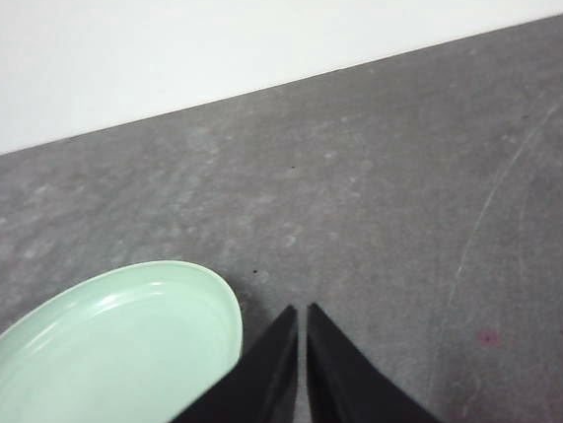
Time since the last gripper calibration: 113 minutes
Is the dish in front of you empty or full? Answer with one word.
Empty
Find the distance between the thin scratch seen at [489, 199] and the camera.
The camera sees the thin scratch seen at [489, 199] at a depth of 12.9 inches.
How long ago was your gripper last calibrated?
113 minutes ago
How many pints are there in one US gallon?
8 pints
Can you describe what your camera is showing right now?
I see a dark grey, worn surface with some pale marks and a white area behind it. A pale mint-green dish sits at the lower left, partly out of view. My dark, blurry gripper tips show at the bottom edge.
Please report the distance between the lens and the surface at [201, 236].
The depth of the surface at [201, 236] is 16.0 inches.
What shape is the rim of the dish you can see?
The rim looks rounded, though part of it is cut off by the edge of the view.
